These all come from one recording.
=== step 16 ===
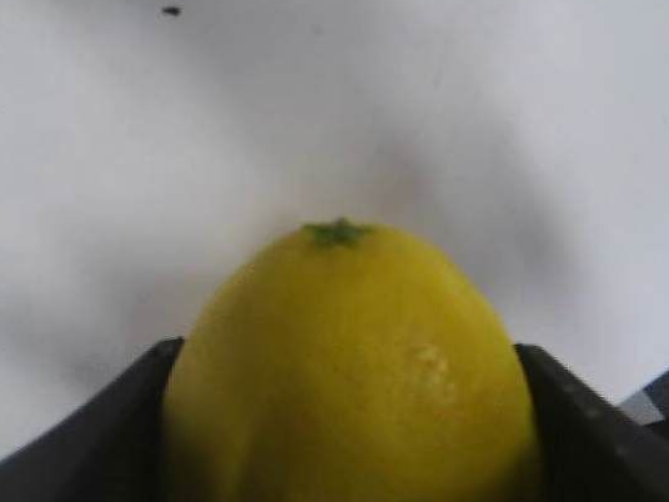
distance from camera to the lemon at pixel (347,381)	8.5 centimeters
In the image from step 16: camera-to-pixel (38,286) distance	13.5 centimeters
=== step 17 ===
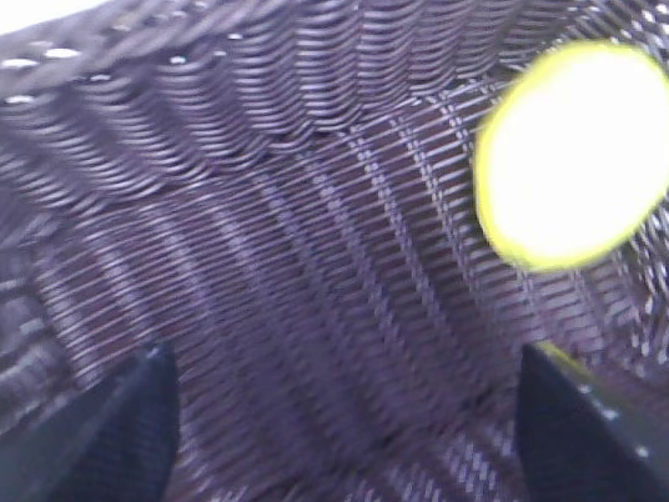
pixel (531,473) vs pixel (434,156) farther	pixel (434,156)
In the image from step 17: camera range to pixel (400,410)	26.2 centimeters
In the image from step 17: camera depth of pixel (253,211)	25.7 centimeters
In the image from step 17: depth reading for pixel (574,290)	27.0 centimeters
